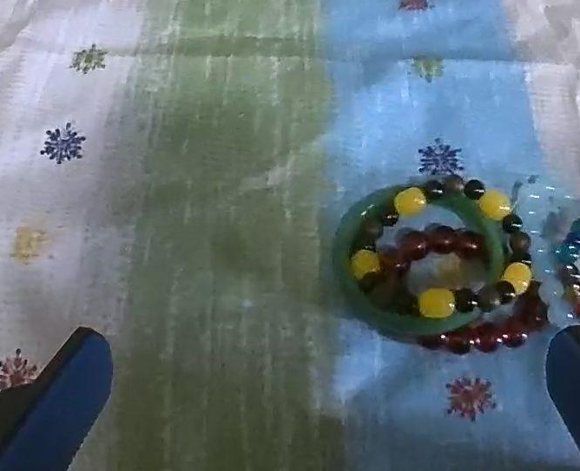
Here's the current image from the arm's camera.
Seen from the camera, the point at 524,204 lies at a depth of 24 cm.
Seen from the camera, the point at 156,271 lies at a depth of 22 cm.
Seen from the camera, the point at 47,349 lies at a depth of 20 cm.
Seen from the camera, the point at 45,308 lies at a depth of 21 cm.
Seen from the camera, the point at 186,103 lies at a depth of 26 cm.
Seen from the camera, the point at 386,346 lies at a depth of 22 cm.
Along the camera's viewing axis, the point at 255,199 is 24 cm out.
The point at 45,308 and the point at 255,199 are 11 cm apart.
